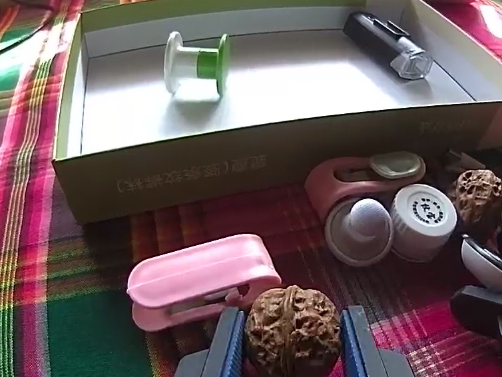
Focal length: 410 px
Sorting the white round cap at (422, 214) and the walnut at (292, 325) by pixel x in descending order, which comes first, the walnut at (292, 325) or the white round cap at (422, 214)?
(A) the walnut
(B) the white round cap
=> B
Cutting a strip off one side of this photo to lose the walnut at (292, 325) but keep the white round cap at (422, 214), which side should I cut, right or left?
(A) left
(B) right
=> A
